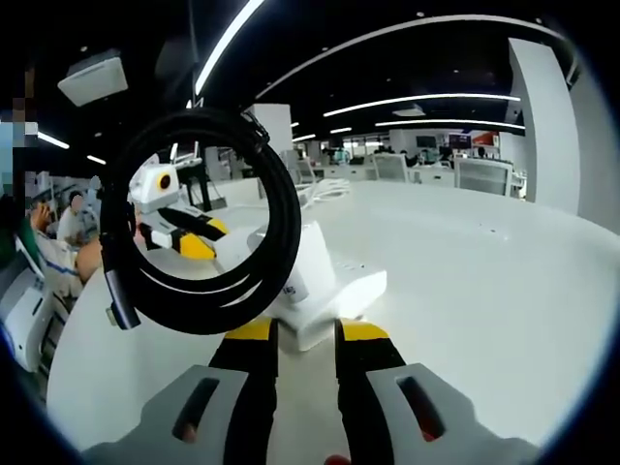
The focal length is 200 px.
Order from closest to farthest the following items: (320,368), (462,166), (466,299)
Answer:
1. (320,368)
2. (466,299)
3. (462,166)

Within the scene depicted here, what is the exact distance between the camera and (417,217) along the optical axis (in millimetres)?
376

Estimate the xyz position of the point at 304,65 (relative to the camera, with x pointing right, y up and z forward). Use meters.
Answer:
(-0.063, 2.893, 2.701)

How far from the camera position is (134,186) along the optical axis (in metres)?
0.216

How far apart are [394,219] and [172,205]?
1.296 feet

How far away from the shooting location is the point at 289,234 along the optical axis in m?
0.094

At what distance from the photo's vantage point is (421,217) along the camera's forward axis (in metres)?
0.372

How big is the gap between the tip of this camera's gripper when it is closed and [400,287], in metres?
0.099

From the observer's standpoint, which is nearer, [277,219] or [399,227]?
[277,219]

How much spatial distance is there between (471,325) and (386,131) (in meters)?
5.590

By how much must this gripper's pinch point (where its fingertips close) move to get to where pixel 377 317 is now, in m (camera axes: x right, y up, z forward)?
(0.045, -0.014, 0.023)

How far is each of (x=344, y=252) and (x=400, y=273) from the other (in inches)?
3.30

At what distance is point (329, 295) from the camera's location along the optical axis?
12.5 centimetres

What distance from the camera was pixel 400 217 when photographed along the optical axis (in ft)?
1.252

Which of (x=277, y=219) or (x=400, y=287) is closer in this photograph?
(x=277, y=219)

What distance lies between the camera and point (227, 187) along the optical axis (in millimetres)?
2025

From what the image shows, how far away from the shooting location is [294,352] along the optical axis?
124 mm

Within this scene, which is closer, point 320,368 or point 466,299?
point 320,368

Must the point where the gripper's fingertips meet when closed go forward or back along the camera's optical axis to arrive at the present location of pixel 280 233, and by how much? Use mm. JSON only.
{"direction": "back", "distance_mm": 34}

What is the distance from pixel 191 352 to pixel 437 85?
15.865 feet

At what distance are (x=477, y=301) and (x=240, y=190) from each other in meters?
2.232

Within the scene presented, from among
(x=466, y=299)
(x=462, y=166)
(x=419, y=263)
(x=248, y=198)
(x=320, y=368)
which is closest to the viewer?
(x=320, y=368)

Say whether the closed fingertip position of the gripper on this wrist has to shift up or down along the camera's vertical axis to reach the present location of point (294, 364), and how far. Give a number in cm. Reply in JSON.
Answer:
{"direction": "down", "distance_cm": 3.1}

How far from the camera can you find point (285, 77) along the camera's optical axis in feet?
10.403

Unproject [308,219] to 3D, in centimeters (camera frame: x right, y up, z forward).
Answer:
(0.0, 2.6, 41.9)

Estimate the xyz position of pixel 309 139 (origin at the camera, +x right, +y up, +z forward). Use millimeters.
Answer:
(34, 2592, 5319)

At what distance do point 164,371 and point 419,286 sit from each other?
23.5cm
